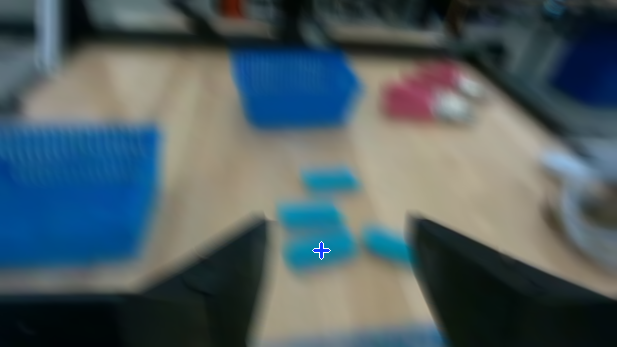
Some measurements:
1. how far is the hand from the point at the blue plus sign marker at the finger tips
about 5.8 inches
